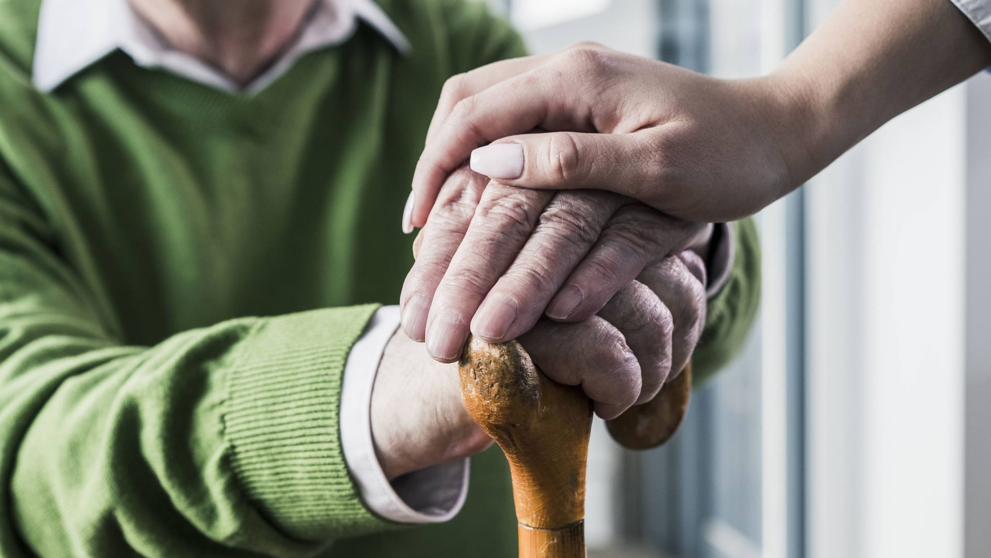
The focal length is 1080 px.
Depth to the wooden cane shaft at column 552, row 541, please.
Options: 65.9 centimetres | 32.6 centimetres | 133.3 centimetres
32.6 centimetres
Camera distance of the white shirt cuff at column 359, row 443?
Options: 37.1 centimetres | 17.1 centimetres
37.1 centimetres
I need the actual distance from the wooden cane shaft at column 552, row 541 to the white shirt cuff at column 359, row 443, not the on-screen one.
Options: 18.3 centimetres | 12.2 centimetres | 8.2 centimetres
8.2 centimetres
